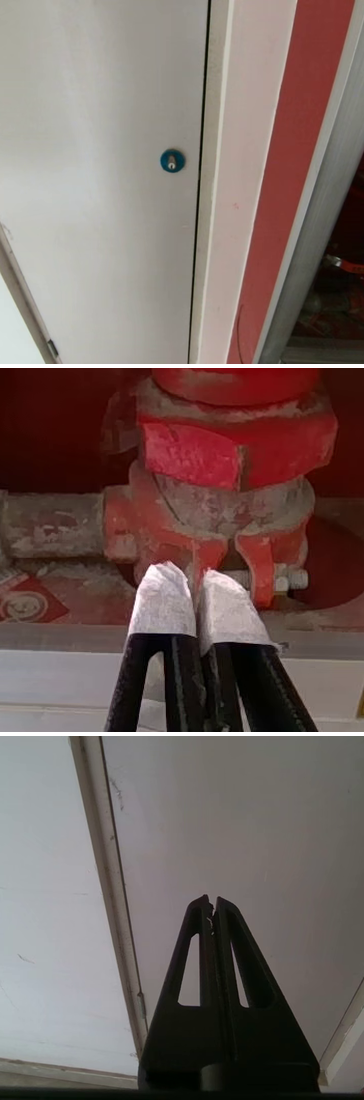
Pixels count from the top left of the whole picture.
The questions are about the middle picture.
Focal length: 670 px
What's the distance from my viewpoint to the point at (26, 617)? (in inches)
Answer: 13.1
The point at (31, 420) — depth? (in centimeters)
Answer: 39.9
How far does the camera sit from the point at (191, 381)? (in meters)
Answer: 0.283
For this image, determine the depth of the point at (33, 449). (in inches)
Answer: 16.1
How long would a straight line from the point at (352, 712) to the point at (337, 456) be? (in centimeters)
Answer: 16.6
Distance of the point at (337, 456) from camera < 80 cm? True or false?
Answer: true
